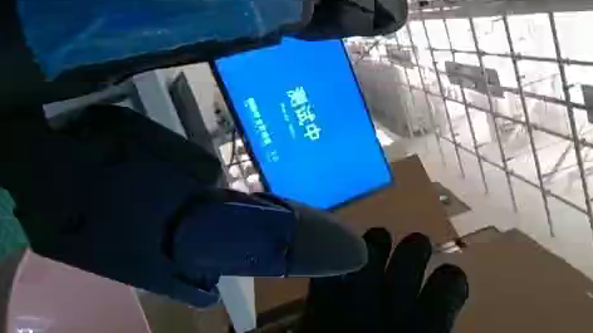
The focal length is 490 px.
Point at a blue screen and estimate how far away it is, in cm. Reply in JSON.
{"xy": [305, 122], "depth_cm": 130.3}
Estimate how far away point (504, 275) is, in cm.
278.1
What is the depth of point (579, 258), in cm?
332.7
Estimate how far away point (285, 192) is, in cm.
131.9
